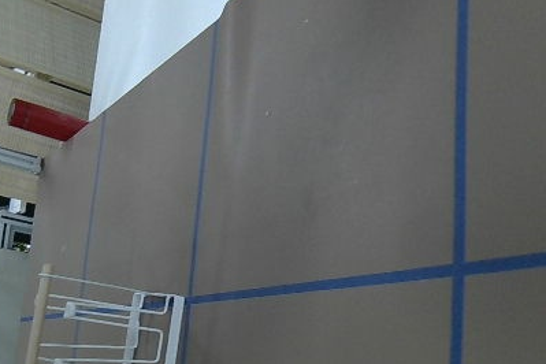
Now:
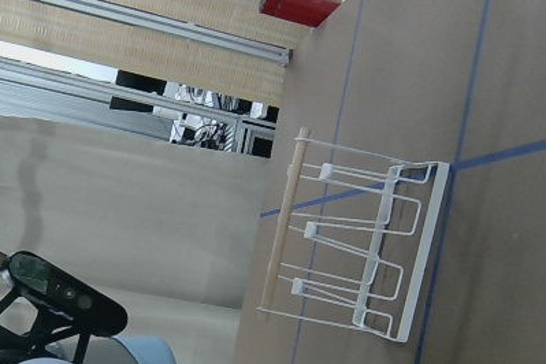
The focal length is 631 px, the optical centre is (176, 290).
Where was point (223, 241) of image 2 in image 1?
out of view
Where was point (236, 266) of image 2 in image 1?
[0, 363]
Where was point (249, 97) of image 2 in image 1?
[6, 194]
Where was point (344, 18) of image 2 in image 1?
[89, 139]
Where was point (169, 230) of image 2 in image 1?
out of view
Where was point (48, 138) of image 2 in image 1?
out of view
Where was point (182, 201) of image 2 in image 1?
out of view
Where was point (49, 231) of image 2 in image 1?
out of view
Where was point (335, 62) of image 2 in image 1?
[83, 179]
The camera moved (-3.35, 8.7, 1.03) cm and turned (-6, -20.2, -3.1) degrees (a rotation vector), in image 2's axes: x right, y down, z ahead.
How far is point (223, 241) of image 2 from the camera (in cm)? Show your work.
Same point in image 1: out of view, so can't triangulate
Depth by eye ≈ 213.7 cm
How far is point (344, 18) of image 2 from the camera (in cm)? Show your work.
Same point in image 1: (89, 139)
Lens distortion: small
With the camera's turn undone = (89, 139) rotated by (6, 20.2, 3.1) degrees = (326, 65)
Disparity in y = 65 - 18 = 47 px
Pixels from centre = 65 - 290 = -225 px
Depth = (focal length * move down - pixels from centre * move ahead) / disparity = (631 * 8.7 - (-225) * 1.03) / 47 = (5489.7 - (-231.75)) / 47 = 5721.45 / 47 = 121.7 cm
